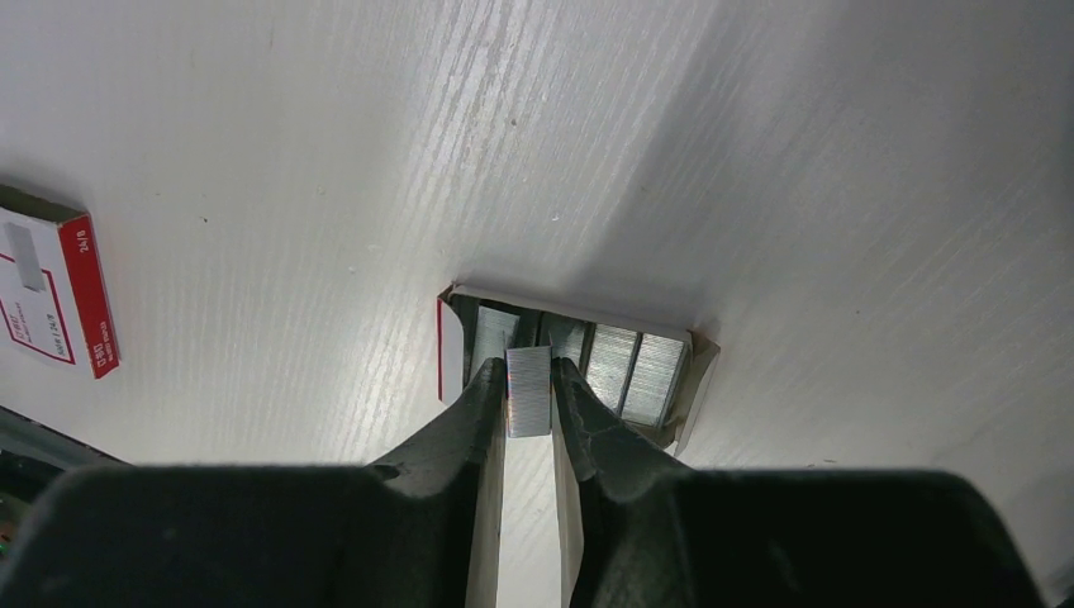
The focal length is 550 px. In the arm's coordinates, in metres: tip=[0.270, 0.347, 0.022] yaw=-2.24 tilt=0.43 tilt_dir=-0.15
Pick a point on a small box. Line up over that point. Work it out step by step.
Small box: at (53, 303)
Where the gripper would land: (528, 367)
Gap right in the picture ≈ -0.168 m
Gap up in the picture ≈ -0.003 m
Picture right, in the arm's axes = (cos(yaw), sin(yaw)) = (cos(-2.24), sin(-2.24)) = (-0.620, -0.784)
Picture up, in the arm's axes = (-sin(yaw), cos(yaw)) = (0.784, -0.620)
Move = gap right × picture right + gap up × picture up = -0.168 × (-0.620, -0.784) + (-0.003) × (0.784, -0.620) = (0.102, 0.134) m
Target = tip + move = (0.270, 0.347) + (0.102, 0.134) = (0.372, 0.481) m
Distance to move = √(0.102² + 0.134²) = 0.168 m
Already lined up (within 0.02 m)? 0.168 ≥ 0.02, so no
